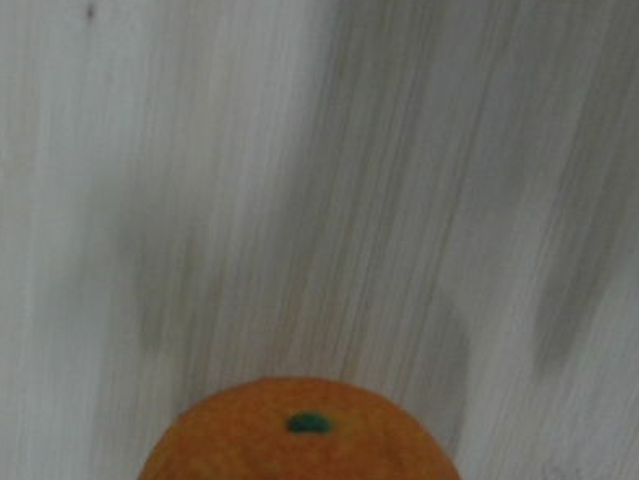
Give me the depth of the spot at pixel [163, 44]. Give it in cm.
Around 15.5 cm
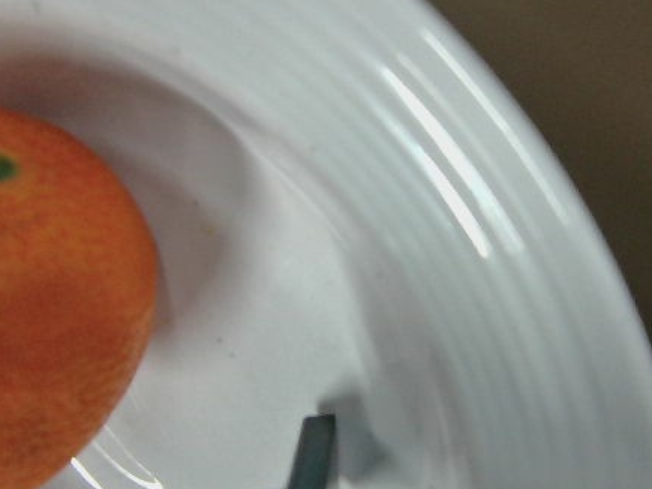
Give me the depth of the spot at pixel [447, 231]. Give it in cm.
Around 9.6 cm
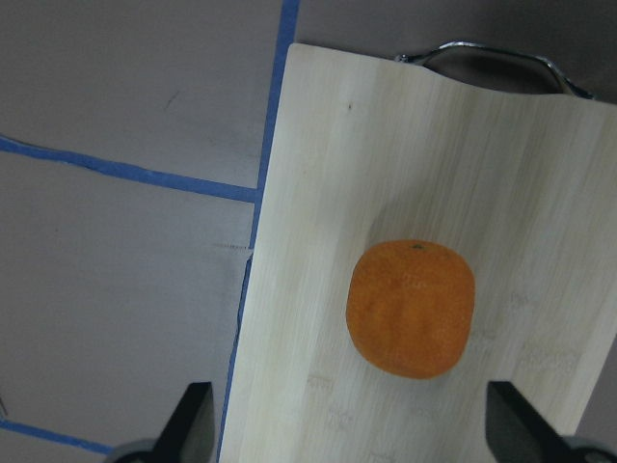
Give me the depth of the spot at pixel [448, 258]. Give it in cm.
Around 24.6 cm
